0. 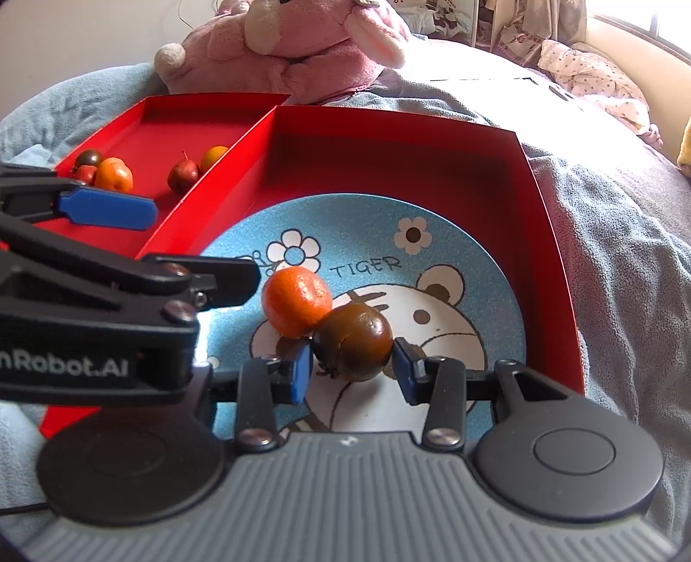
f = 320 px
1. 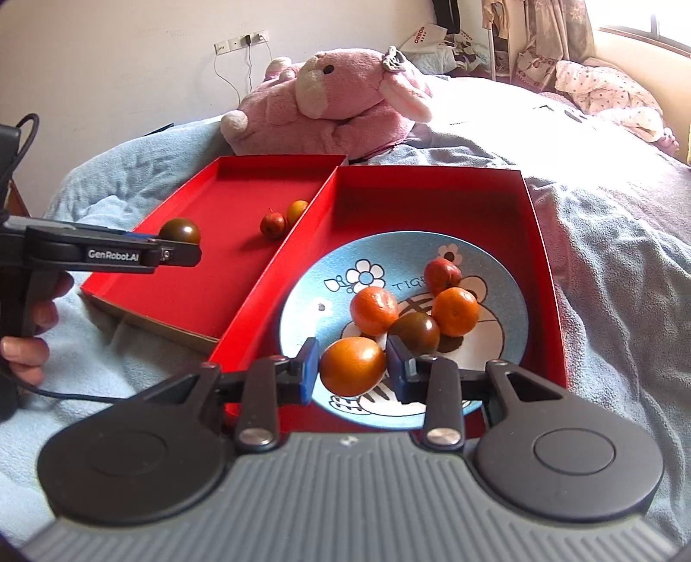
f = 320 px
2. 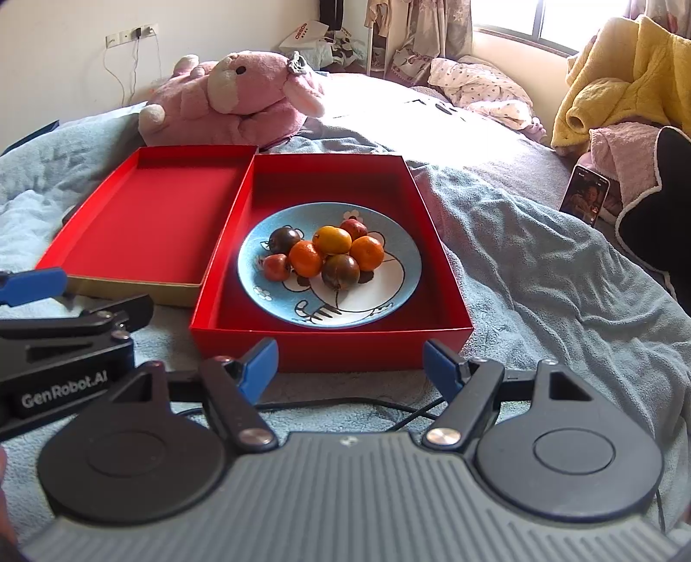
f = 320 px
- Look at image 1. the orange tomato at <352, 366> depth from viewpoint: 5.1 inches
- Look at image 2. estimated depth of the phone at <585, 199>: 18.1 inches
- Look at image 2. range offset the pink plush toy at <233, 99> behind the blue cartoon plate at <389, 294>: 7.0 inches
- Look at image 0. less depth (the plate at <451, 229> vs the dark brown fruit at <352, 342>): The dark brown fruit
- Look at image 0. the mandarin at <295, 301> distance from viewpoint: 5.8 inches
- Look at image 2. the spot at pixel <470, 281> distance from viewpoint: 15.4 inches
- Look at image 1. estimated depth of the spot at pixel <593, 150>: 23.2 inches
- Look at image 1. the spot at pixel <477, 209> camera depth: 14.3 inches
